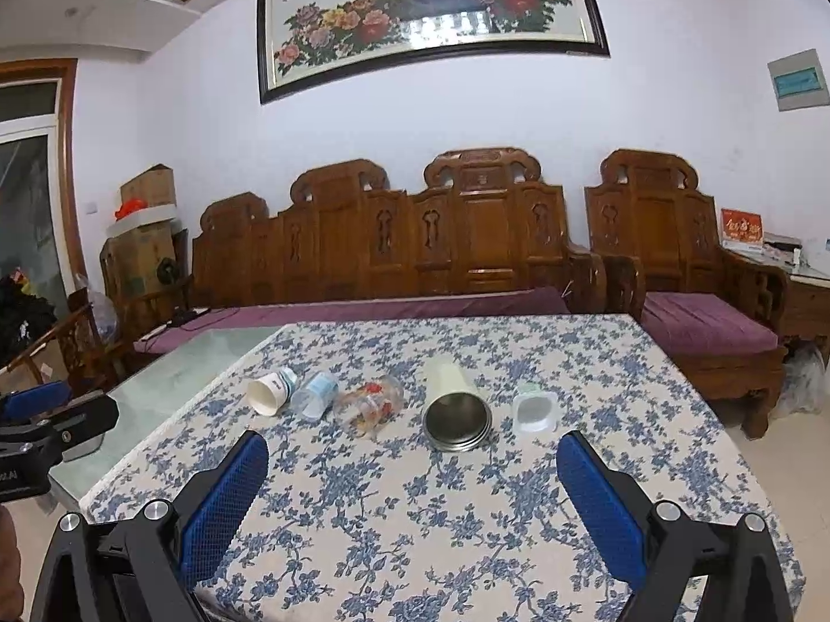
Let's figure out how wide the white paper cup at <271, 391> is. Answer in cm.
It measures about 6.5 centimeters.
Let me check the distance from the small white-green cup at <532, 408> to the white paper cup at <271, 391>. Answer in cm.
My estimate is 41.7 centimeters.
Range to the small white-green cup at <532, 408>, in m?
About 0.459 meters.
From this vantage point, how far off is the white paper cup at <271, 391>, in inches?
Around 22.4 inches.
